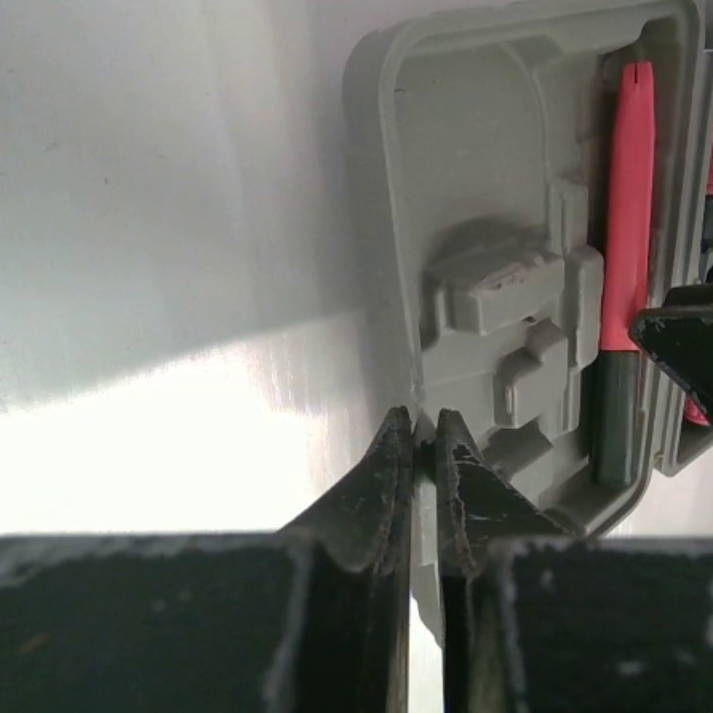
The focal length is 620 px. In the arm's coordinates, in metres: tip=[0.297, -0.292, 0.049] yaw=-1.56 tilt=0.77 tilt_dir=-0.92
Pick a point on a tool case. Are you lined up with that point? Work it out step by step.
Tool case: pixel (481, 109)
Going straight down, the gripper lands at: (349, 373)
Offset right in the picture ≈ 0.041 m
Offset up in the picture ≈ 0.068 m
Picture right, in the arm's axes = (cos(yaw), sin(yaw)) = (cos(-1.56), sin(-1.56)) = (0.011, -1.000)
Picture up, in the arm's axes = (-sin(yaw), cos(yaw)) = (1.000, 0.011)
Move = offset right × picture right + offset up × picture up = 0.041 × (0.011, -1.000) + 0.068 × (1.000, 0.011) = (0.068, -0.040) m
Target = tip + move = (0.297, -0.292) + (0.068, -0.040) = (0.365, -0.332) m
Distance to move = √(0.068² + (-0.040)²) = 0.079 m
Lined up (within 0.02 m)? 0.079 ≥ 0.02, so no
